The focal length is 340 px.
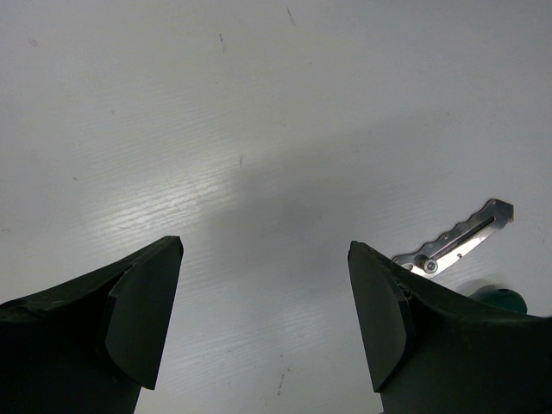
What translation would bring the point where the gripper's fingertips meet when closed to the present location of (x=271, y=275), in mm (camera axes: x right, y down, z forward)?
(2, 42, 157)

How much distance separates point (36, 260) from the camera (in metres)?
0.285

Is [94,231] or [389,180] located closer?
[94,231]

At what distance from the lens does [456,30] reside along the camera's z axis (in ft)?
1.017

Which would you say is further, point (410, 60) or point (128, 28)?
point (410, 60)

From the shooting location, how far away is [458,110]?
1.034 feet

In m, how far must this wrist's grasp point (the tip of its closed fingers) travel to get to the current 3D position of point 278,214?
0.155

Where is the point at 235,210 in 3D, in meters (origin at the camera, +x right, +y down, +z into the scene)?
(-0.035, 0.001, 0.300)

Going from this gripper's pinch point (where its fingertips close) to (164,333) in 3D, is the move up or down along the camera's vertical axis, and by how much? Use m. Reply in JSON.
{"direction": "down", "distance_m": 0.030}

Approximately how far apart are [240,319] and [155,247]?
20.0cm

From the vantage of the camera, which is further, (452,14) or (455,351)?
(452,14)

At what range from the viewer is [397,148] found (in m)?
0.311

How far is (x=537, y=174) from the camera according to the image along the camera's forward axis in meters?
0.327

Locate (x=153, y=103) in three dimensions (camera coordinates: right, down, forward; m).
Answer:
(-0.105, -0.091, 0.287)

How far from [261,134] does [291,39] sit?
0.087 metres

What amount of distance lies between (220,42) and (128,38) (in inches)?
3.00

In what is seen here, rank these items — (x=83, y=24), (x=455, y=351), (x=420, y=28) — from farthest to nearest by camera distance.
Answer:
(x=420, y=28), (x=83, y=24), (x=455, y=351)

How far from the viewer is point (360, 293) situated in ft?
0.421

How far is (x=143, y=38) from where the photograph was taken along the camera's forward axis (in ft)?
0.928

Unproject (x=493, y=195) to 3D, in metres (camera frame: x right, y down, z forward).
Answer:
(0.210, -0.014, 0.324)

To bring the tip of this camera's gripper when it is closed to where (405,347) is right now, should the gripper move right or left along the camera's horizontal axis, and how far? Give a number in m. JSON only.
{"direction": "right", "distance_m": 0.038}

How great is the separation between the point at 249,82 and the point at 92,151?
0.479 ft

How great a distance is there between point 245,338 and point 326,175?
0.542 feet

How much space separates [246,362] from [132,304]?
0.239 metres

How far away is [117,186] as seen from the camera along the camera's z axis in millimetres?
288

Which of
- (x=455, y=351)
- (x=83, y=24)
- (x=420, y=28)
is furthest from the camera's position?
(x=420, y=28)

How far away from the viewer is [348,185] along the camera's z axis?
0.309 meters
